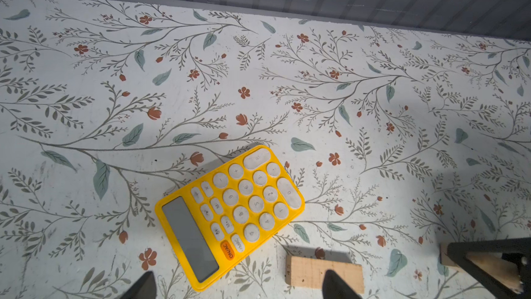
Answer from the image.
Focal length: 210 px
width of the yellow calculator in scene (cm):
8
true length of the yellow calculator (cm):
14
lens-to-yellow calculator distance (cm):
21
